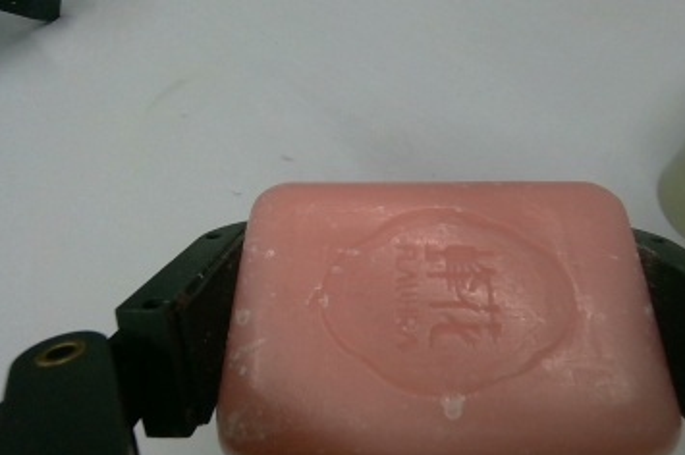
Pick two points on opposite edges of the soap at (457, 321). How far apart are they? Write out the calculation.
True size ~ 7.0 cm
Edges: (232, 321), (653, 321)
Apparent size = 653 - 232 = 421 px
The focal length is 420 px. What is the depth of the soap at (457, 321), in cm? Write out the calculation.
Depth = focal length * true size / apparent size = 420 * 7.0 / 421 = 7.0 cm
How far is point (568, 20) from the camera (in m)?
0.183
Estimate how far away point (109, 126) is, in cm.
17.5
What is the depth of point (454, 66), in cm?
17.5
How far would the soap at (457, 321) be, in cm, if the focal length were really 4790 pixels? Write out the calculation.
Depth = focal length * true size / apparent size = 4790 * 7.0 / 421 = 79.6 cm
